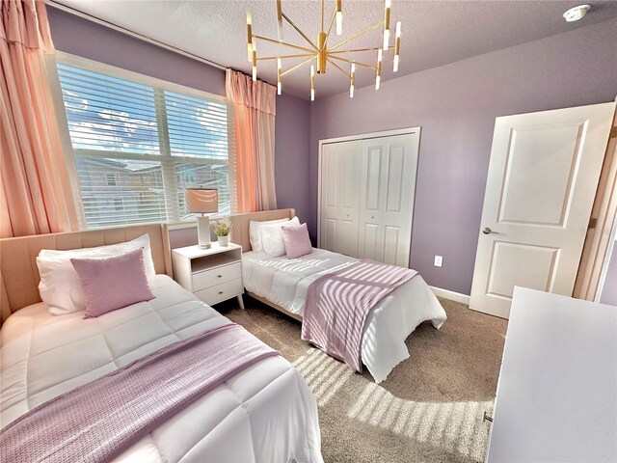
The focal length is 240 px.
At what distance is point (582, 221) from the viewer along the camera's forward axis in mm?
2018

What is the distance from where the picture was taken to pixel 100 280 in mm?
1512

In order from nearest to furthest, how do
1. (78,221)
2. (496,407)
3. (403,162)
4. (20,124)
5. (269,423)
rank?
(496,407)
(269,423)
(20,124)
(78,221)
(403,162)

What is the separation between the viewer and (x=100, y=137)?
2041mm

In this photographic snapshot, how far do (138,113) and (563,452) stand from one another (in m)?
3.12

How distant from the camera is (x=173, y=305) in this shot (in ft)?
5.28

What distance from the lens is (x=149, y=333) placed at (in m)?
1.30

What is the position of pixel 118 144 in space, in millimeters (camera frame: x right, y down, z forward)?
(-1699, -779, 2133)

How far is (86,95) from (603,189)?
4.26m

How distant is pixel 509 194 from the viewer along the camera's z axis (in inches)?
90.7

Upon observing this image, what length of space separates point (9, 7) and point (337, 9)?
7.06 feet

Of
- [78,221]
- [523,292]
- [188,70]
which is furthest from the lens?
[188,70]

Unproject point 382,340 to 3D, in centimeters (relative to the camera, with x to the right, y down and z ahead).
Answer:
(50, 75, 163)

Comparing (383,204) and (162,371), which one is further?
(383,204)

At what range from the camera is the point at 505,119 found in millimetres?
2234

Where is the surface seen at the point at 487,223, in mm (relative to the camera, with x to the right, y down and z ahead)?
(1827, -84, 2441)

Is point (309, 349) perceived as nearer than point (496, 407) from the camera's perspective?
No

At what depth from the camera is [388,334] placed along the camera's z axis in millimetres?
1672

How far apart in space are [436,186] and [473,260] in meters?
0.93

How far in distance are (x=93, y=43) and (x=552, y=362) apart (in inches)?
131

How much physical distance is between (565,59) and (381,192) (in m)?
1.92

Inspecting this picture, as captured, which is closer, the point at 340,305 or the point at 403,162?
the point at 340,305

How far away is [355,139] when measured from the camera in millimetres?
3342
